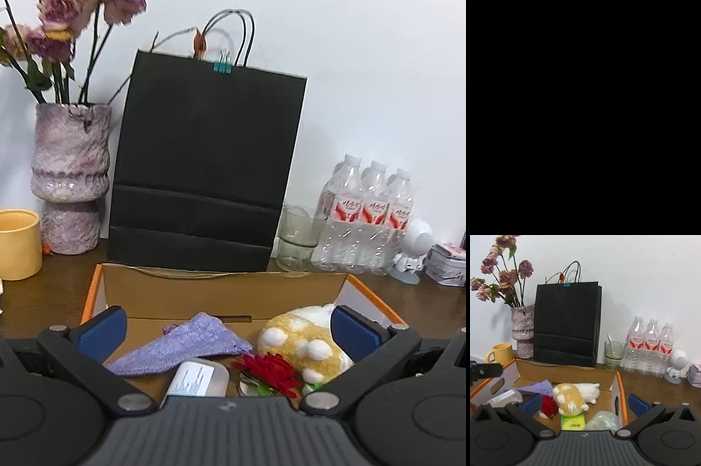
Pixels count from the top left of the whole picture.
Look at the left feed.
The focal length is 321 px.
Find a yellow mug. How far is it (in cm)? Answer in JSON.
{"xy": [8, 245], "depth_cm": 35.2}
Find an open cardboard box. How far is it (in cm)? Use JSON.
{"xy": [223, 285], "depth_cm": 37.8}
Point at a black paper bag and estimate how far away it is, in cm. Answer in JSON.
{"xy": [205, 166], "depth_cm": 45.1}
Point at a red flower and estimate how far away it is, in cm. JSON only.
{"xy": [268, 374], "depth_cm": 25.9}
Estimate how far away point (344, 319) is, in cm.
12.4
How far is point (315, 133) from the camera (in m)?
0.558
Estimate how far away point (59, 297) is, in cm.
36.9
